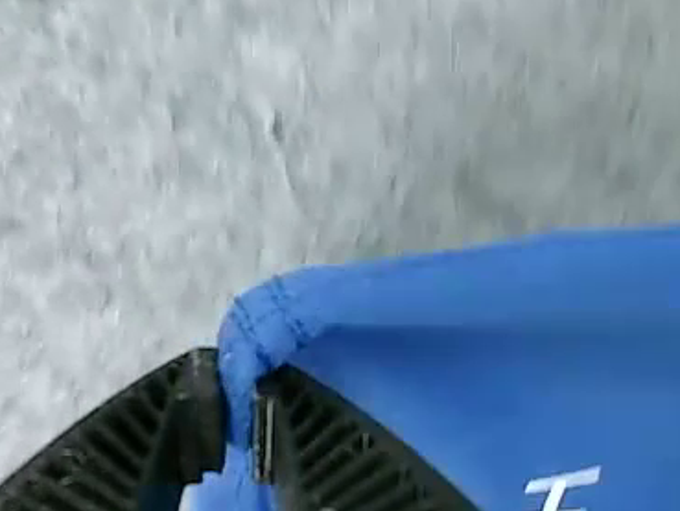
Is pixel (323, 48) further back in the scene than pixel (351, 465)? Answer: yep
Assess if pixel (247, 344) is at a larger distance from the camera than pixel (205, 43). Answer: nope
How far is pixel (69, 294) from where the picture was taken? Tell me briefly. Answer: Its depth is about 20.2 centimeters.
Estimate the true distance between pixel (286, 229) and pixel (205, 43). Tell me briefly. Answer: That's roughly 4.9 centimeters.
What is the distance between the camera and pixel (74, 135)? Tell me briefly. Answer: 19.8 centimeters.
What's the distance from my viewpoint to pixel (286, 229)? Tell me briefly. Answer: Looks like 20.6 centimeters.
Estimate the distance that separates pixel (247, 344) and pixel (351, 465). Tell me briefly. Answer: About 3.6 centimeters, straight-line.
